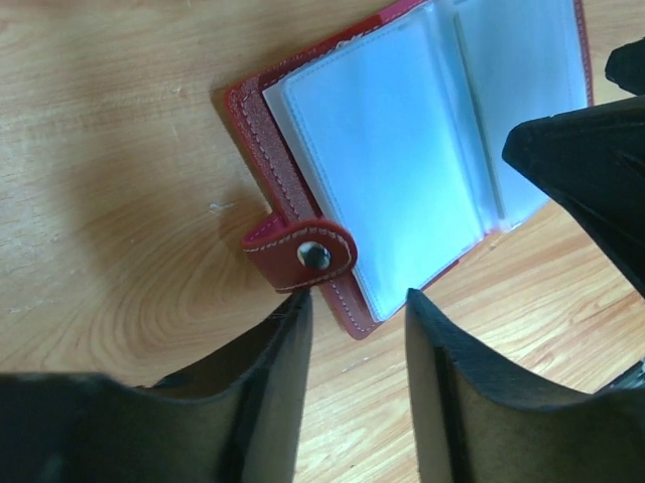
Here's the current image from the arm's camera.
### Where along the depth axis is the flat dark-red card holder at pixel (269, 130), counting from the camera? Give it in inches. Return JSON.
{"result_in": 5.1}

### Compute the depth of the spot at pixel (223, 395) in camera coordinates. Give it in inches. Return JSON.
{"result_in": 2.4}

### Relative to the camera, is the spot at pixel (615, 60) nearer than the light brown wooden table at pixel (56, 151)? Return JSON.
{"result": false}

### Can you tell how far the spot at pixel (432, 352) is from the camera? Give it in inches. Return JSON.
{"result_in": 3.5}

